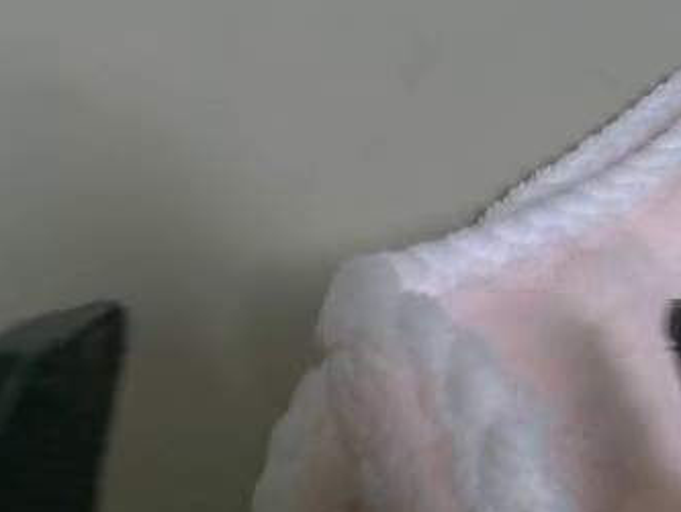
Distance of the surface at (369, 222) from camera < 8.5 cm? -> no
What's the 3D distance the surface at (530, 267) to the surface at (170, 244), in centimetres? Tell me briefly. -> The distance of the surface at (530, 267) from the surface at (170, 244) is about 6.0 cm.
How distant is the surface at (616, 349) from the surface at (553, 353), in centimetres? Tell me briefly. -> Taking depth into account, the surface at (553, 353) and the surface at (616, 349) are 1.1 cm apart.
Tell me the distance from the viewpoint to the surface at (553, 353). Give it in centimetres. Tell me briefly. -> From where the picture was taken, the surface at (553, 353) is about 12.6 cm away.
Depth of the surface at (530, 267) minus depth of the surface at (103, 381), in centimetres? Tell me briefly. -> The range offset of the surface at (530, 267) beyond the surface at (103, 381) is 4.3 cm.
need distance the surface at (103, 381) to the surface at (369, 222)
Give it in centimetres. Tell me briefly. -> The surface at (103, 381) and the surface at (369, 222) sit about 7.1 cm from each other.
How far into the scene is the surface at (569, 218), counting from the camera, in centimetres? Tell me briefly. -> From the lens, the surface at (569, 218) is about 13.9 cm away.
